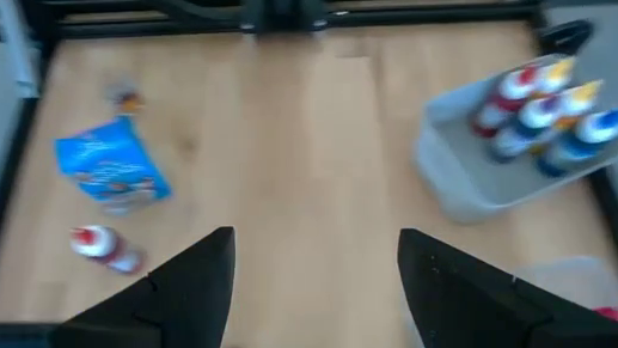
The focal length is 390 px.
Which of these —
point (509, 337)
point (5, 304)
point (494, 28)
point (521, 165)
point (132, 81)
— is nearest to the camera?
point (509, 337)

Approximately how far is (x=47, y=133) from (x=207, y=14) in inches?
11.04

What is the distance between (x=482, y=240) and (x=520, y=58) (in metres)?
0.285

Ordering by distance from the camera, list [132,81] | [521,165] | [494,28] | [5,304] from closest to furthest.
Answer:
[5,304] → [521,165] → [132,81] → [494,28]

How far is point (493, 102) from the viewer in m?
0.461

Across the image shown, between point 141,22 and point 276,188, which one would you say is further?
point 141,22

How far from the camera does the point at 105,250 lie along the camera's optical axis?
357 millimetres

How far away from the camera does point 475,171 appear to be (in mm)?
489

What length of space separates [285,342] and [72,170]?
0.903 ft

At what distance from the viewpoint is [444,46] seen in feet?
1.894

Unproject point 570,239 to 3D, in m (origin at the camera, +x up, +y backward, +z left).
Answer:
(-0.075, -0.458, -0.298)

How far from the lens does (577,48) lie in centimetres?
56.9

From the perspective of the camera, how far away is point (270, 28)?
57.5 centimetres

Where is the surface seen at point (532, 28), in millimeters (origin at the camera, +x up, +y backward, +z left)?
(215, -593, -328)

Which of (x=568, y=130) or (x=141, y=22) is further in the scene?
(x=141, y=22)

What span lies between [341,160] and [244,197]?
131mm

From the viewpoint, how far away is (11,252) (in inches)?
17.16

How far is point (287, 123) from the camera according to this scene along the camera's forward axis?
51.8 cm

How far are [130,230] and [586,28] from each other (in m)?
0.655

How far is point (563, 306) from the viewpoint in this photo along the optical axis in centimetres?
6.6

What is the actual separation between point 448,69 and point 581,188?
0.223 meters

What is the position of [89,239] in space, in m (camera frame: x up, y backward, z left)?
(-0.061, -0.344, 0.204)

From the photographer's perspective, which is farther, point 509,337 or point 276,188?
point 276,188
